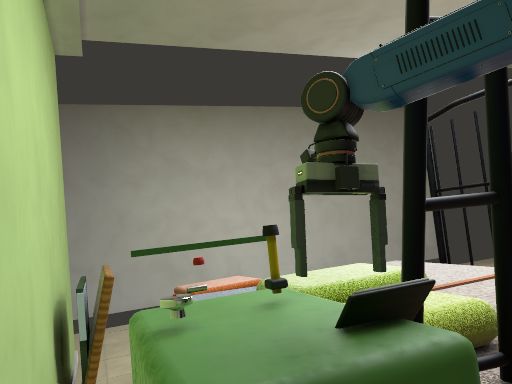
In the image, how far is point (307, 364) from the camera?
473mm

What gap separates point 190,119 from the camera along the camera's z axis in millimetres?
5814

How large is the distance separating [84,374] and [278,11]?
2.993m

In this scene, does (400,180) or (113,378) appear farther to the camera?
(400,180)

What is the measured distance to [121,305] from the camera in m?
5.209

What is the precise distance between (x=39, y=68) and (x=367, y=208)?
5.568 metres

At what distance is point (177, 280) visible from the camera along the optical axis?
5.501m

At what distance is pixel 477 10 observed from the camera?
0.537m

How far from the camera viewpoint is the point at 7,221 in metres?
1.090

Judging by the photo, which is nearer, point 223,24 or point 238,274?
point 223,24

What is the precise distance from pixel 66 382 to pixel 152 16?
8.911 feet

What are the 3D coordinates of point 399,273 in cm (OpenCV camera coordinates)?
(57.2, 32.5, 161.9)

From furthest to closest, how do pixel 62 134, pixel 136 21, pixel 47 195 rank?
pixel 62 134 > pixel 136 21 > pixel 47 195

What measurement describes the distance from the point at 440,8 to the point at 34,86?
3.436m

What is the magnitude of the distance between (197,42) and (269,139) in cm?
258.7

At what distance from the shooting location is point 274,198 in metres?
6.161

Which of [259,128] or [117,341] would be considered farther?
[259,128]

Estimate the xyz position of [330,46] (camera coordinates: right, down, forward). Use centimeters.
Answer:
(77.9, -152.1, 424.8)

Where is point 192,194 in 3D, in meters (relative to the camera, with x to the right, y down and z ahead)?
(-0.892, 0.035, 5.706)

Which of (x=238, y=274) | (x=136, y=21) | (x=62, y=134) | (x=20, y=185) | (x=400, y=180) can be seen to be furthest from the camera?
(x=400, y=180)

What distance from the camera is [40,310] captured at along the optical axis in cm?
156.9

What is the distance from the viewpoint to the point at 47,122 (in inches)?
94.32

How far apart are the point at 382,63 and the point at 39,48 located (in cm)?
223.4
